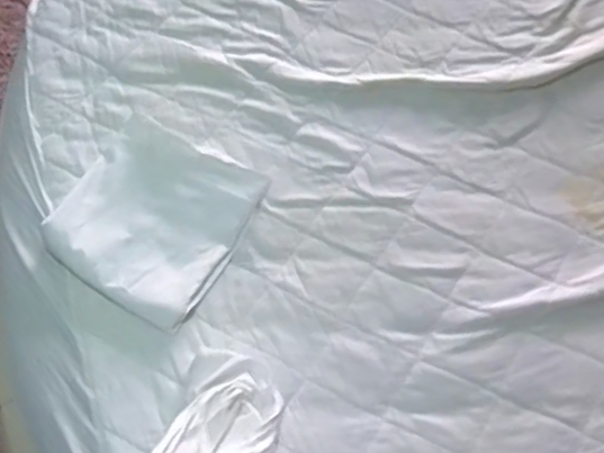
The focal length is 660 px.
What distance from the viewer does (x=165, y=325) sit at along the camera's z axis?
0.88 meters

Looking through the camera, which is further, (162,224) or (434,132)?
(434,132)

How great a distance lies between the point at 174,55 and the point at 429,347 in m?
0.59

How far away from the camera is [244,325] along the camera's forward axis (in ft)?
3.00

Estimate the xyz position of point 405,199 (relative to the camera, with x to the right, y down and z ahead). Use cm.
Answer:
(14.4, -4.0, 103.1)

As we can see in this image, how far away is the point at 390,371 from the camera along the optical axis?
91.6 cm

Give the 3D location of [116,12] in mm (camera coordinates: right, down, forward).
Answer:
(-318, -369, 1101)

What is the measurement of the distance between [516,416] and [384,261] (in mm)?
251

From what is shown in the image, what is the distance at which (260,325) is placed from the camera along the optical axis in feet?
3.01

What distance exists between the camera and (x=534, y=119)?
1127 millimetres

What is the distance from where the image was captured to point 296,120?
106.3cm

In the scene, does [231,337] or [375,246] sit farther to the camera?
[375,246]

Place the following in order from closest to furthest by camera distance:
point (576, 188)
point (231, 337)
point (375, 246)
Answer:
point (231, 337) < point (375, 246) < point (576, 188)

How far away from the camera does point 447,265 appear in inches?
39.10

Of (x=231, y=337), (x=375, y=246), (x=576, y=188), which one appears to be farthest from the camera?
(x=576, y=188)

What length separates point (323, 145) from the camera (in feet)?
3.46

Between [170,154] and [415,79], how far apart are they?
42.1 cm

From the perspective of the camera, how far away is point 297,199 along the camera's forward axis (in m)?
1.01

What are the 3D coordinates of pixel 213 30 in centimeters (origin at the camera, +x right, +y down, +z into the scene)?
(-15.1, -33.0, 111.2)

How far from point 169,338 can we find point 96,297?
118 mm

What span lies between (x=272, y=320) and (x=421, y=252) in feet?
0.77

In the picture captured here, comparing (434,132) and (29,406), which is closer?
(29,406)

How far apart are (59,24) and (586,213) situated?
87.2 centimetres
